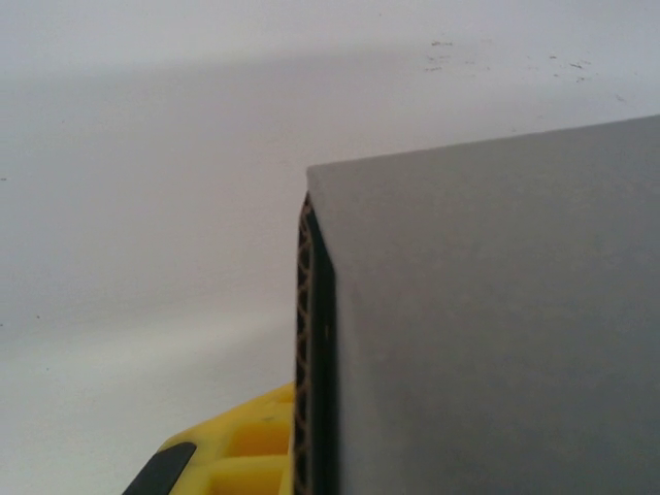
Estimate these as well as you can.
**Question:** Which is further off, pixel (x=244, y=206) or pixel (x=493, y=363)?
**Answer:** pixel (x=244, y=206)

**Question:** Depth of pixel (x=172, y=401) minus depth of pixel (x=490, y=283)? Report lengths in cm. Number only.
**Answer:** 12.8

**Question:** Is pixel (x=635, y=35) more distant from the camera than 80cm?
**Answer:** no

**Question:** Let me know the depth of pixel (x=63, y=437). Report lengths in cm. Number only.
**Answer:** 19.2

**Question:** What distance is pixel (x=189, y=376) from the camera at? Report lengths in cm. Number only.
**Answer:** 21.4

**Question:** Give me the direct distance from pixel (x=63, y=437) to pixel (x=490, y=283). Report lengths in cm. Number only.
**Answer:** 21.2

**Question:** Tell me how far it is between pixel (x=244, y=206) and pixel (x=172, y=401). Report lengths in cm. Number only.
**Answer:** 11.8

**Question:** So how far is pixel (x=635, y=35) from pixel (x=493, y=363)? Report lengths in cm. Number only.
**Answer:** 51.7

